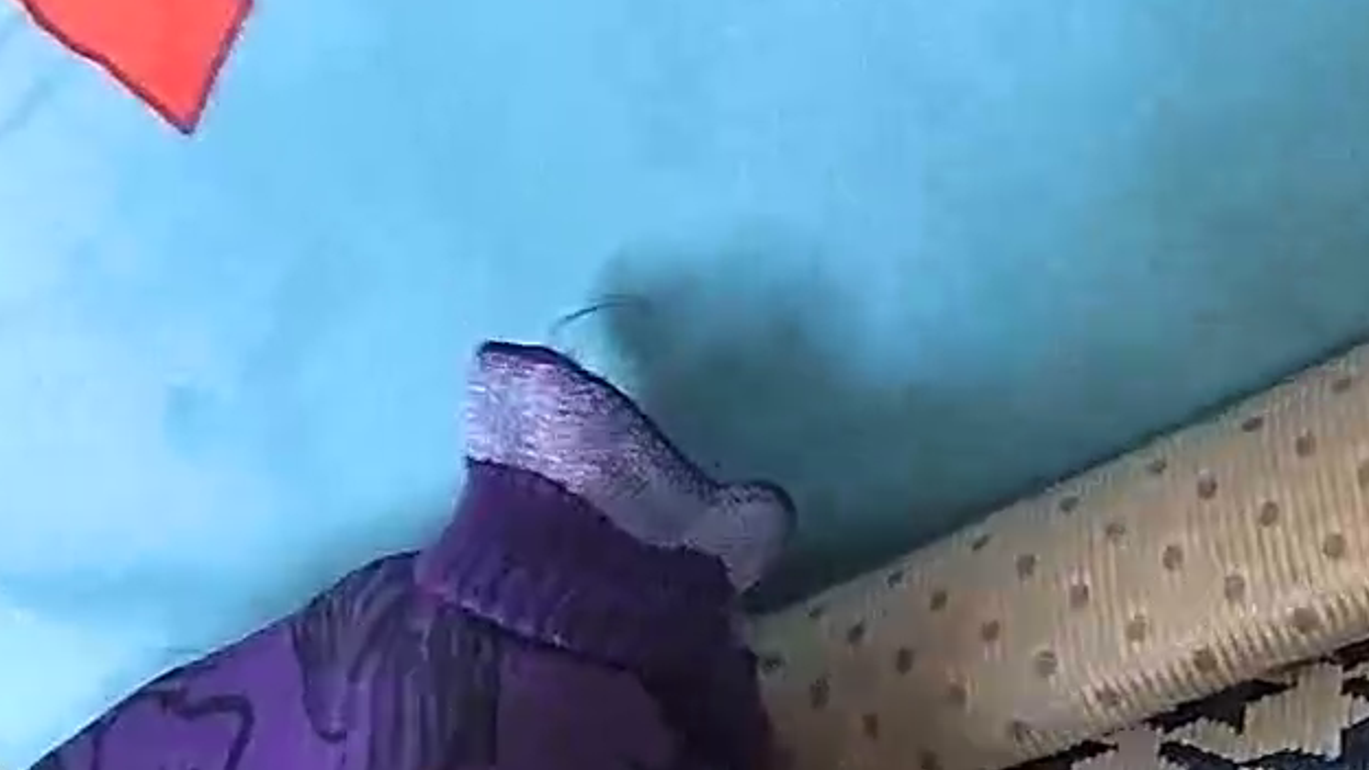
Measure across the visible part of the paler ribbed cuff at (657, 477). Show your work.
Physical size ≈ 4.6 cm
Edges: (467, 386), (785, 539)
Size in the image = √((785 - 467)² + (539 - 386)²) = 353 px
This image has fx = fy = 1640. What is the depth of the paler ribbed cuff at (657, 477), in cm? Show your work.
Depth = focal length · physical size / size in the image = 1640 · 4.6 / 353 = 21.4 cm
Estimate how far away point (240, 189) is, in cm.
24.1
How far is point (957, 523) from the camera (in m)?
0.222
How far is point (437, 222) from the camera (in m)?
0.230
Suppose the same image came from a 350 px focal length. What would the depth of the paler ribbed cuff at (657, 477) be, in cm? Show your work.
Depth = focal length · physical size / size in the image = 350 · 4.6 / 353 = 4.6 cm
